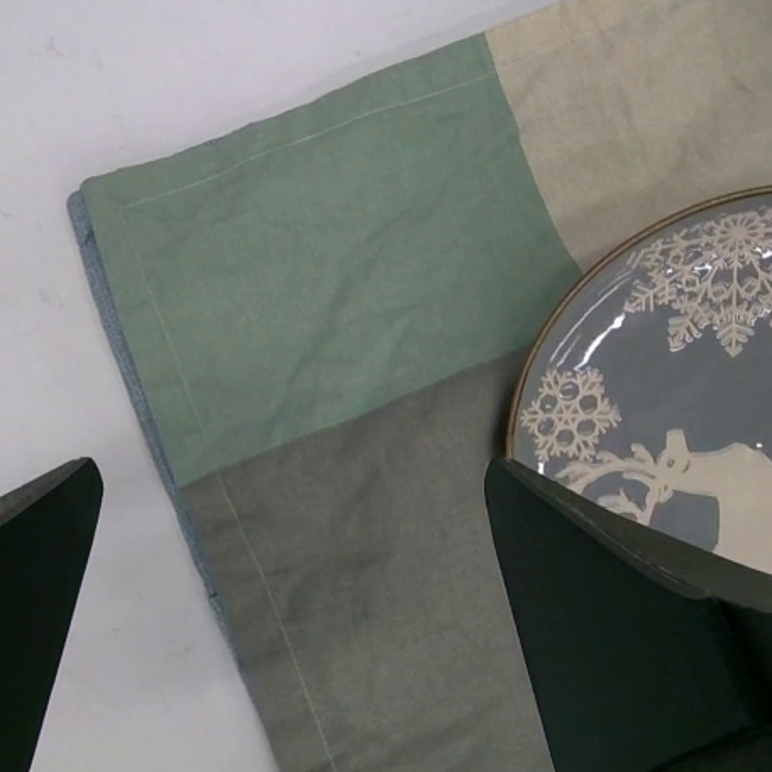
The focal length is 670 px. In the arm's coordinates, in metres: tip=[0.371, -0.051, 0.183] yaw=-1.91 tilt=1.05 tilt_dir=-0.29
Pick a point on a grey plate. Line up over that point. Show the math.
Grey plate: at (674, 400)
Where the gripper would land: (321, 491)
Offset right in the image ≈ 0.158 m
Offset up in the image ≈ 0.039 m
Image right, in the arm's axes = (cos(yaw), sin(yaw)) = (cos(-1.91), sin(-1.91)) = (-0.333, -0.943)
Image up, in the arm's axes = (-sin(yaw), cos(yaw)) = (0.943, -0.333)
Move = offset right × image right + offset up × image up = 0.158 × (-0.333, -0.943) + 0.039 × (0.943, -0.333) = (-0.016, -0.162) m
Target = tip + move = (0.371, -0.051) + (-0.016, -0.162) = (0.355, -0.213) m
Length of the move = √((-0.016)² + (-0.162)²) = 0.163 m
Lined up already (within 0.02 m)? 0.163 ≥ 0.02, so no
